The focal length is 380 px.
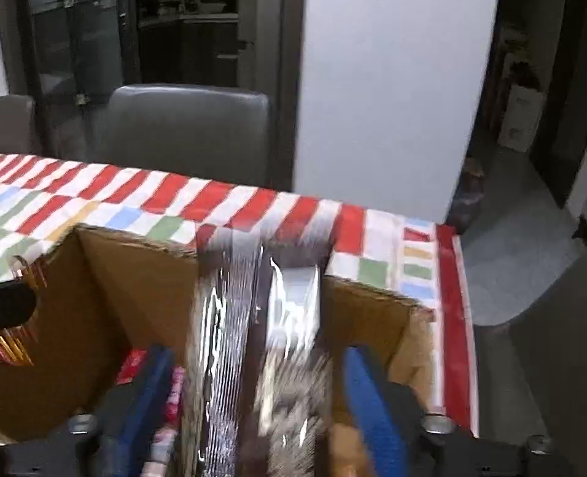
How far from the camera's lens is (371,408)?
9.1 cm

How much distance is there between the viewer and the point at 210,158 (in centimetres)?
66.4

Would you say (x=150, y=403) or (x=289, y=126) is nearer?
(x=150, y=403)

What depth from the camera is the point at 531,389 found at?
559 mm

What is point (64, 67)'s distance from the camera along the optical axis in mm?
1441

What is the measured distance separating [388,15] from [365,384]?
1161 mm

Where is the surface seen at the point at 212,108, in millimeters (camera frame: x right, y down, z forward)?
(-144, -238, 651)

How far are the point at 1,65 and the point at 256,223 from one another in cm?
188.0

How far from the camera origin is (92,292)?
25.3 cm

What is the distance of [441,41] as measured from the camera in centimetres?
98.1

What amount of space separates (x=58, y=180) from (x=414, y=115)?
1039 mm

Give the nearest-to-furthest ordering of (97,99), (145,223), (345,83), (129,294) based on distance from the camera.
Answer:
1. (129,294)
2. (145,223)
3. (345,83)
4. (97,99)

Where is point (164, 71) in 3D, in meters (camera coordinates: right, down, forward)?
(-1.138, -1.523, 3.049)

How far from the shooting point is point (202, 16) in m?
2.798

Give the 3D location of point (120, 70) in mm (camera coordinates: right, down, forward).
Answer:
(-737, -744, 1412)

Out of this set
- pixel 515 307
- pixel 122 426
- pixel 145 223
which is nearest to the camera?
pixel 122 426

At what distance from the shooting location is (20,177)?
56.7 centimetres

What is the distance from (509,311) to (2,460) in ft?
5.480

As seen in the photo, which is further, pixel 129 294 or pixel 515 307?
pixel 515 307

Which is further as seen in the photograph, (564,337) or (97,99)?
(97,99)

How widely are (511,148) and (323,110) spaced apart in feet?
8.217

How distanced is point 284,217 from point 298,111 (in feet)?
2.723

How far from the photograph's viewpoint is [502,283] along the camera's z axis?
4.976ft
